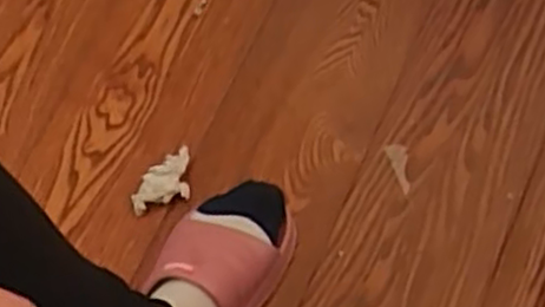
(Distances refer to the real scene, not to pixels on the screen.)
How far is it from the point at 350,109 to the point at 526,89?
169mm

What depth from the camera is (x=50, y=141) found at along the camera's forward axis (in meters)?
0.79

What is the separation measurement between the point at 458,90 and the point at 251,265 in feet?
0.90

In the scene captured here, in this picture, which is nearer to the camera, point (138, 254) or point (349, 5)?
point (138, 254)

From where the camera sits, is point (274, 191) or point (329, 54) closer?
point (274, 191)

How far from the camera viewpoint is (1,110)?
81.3cm

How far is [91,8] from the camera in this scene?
836mm

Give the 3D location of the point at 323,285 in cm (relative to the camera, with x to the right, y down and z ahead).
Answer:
(4.5, 11.6, 73.4)

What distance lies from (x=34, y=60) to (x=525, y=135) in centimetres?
47.8

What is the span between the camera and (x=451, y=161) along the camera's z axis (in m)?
0.78

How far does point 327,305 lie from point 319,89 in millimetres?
210

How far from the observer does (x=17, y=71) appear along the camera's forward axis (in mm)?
819

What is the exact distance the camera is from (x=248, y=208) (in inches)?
28.58

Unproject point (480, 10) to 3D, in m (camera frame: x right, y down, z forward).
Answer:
(0.205, -0.141, 0.831)

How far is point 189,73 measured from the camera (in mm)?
811

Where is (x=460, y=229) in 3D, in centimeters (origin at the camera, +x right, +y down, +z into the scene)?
(16.9, 6.8, 75.1)

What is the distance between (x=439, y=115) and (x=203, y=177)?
230mm

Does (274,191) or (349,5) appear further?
(349,5)

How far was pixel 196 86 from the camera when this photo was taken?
0.81 m

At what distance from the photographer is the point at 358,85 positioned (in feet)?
2.64

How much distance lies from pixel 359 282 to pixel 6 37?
0.42 m
